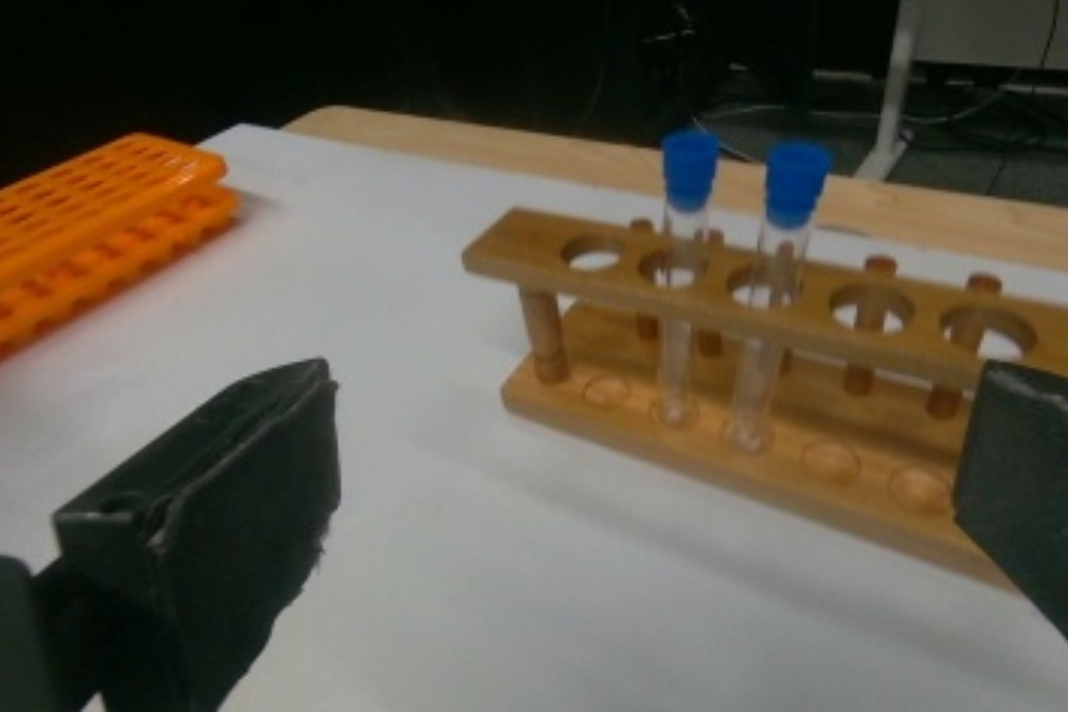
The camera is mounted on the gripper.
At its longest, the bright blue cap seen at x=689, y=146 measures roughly 2 centimetres.
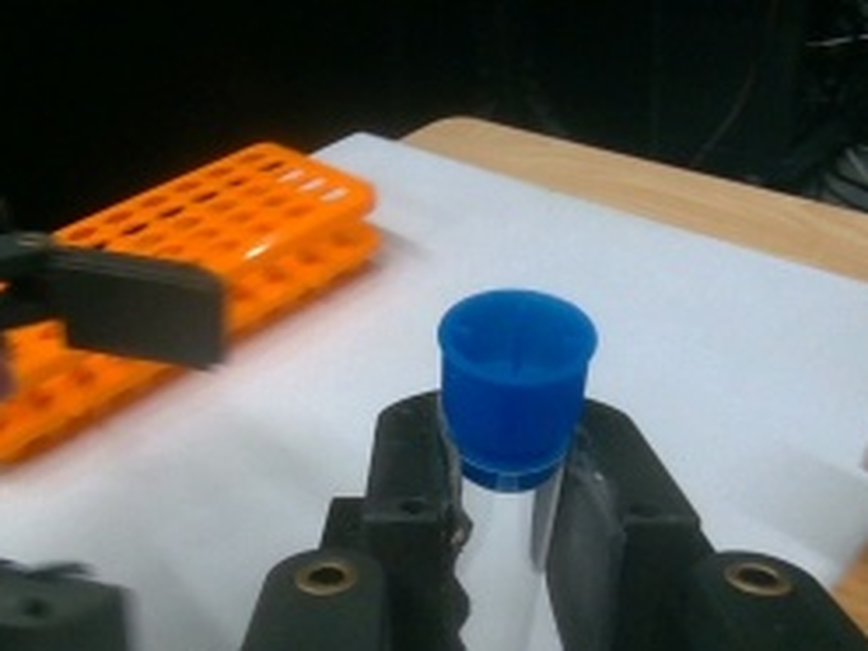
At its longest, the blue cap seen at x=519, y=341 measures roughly 2 centimetres.
